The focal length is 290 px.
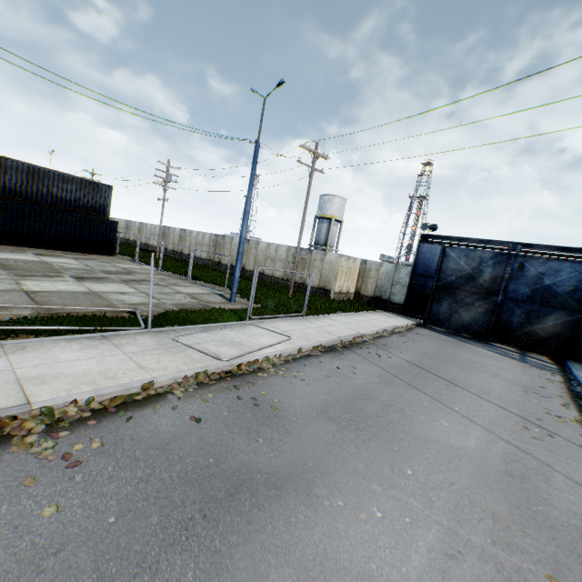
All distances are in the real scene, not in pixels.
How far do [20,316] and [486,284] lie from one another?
886 inches

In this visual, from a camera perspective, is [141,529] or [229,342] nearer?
[141,529]

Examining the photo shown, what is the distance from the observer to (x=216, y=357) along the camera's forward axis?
717cm

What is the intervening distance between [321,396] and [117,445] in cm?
407

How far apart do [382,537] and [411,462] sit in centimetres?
178

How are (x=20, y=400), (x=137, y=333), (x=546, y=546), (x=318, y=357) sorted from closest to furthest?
1. (x=546, y=546)
2. (x=20, y=400)
3. (x=137, y=333)
4. (x=318, y=357)

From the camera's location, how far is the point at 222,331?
953 centimetres

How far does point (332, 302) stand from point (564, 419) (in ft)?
42.7

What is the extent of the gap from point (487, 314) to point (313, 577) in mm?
19988

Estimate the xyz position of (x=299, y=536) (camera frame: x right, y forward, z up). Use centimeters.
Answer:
(10, 325, -274)

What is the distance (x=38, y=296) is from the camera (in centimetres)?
967

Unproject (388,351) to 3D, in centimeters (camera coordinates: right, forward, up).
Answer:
(391, 1164, -242)

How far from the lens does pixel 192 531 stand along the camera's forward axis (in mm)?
3078

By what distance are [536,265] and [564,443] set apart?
14170mm

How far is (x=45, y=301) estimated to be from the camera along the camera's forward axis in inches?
363

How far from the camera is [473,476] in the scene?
4.83 meters

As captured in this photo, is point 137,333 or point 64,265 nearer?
point 137,333

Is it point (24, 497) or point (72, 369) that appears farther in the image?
point (72, 369)

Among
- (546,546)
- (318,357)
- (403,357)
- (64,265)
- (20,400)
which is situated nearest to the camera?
(546,546)

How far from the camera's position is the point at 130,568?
8.66 ft

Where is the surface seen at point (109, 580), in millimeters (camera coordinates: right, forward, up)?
(-1574, 2525, -2514)

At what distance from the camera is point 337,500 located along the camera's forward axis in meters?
3.83

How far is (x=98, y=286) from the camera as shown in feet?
41.3
